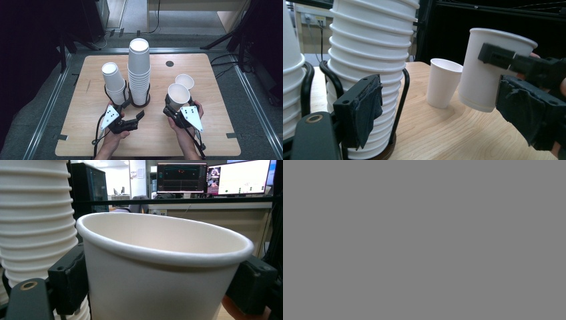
> The spot at (530, 135) or the held cup at (486, 73), farther from camera?
The held cup at (486, 73).
> For this image, determine the depth of the spot at (459, 31).
129.1 cm.
> How far from the camera would you say the spot at (437, 71) is?
33.2 cm.
